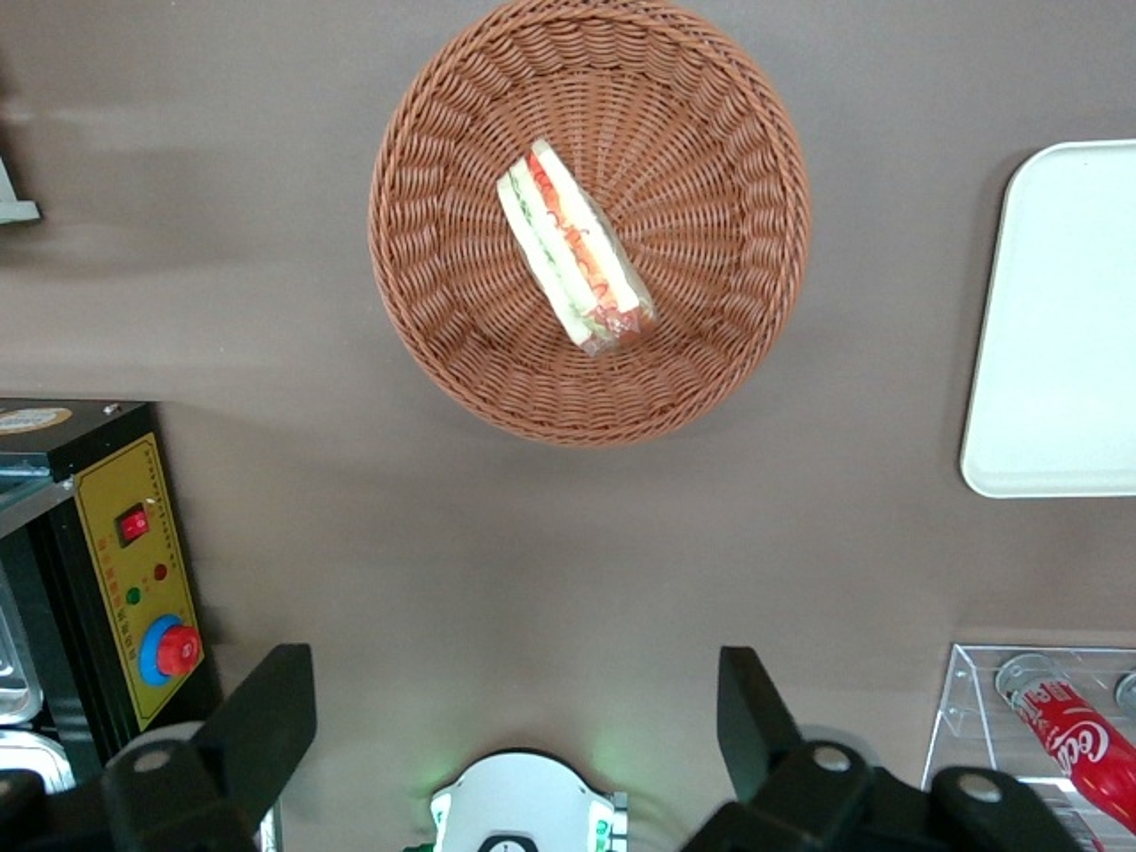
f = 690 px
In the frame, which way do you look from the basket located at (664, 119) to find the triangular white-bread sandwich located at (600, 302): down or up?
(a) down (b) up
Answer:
a
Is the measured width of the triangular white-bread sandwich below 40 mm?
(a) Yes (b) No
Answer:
b
